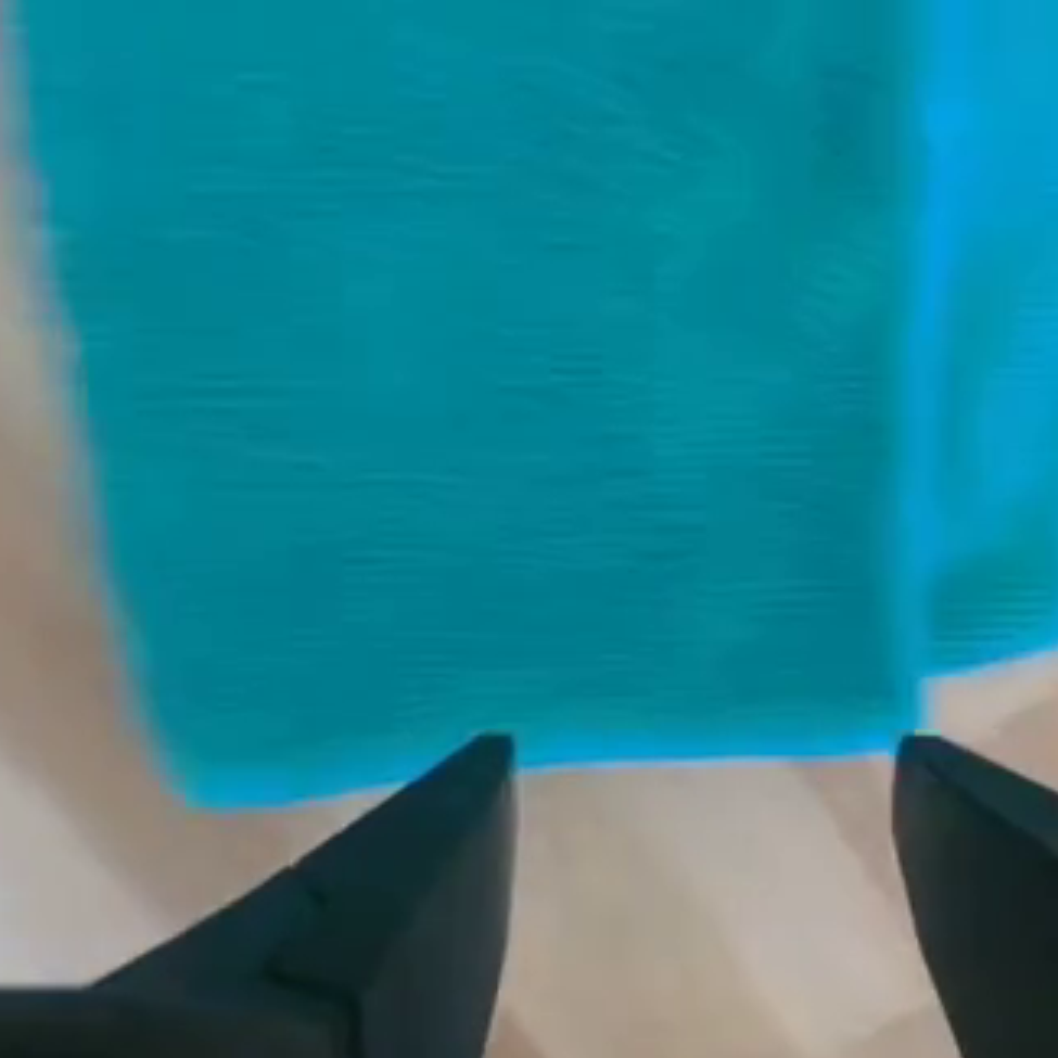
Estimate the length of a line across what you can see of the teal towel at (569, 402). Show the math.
Physical size: about 12.5 cm
Edges: (83, 402), (906, 402)
Apparent size = 906 - 83 = 823 px
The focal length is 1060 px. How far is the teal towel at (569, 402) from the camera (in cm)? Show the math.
Depth = focal length * physical size / apparent size = 1060 * 12.5 / 823 = 16.1 cm
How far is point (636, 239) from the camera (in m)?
0.154
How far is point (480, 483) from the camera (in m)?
0.165
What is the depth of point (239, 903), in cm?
6.9
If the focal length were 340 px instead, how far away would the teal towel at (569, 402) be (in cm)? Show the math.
Depth = focal length * physical size / apparent size = 340 * 12.5 / 823 = 5.2 cm
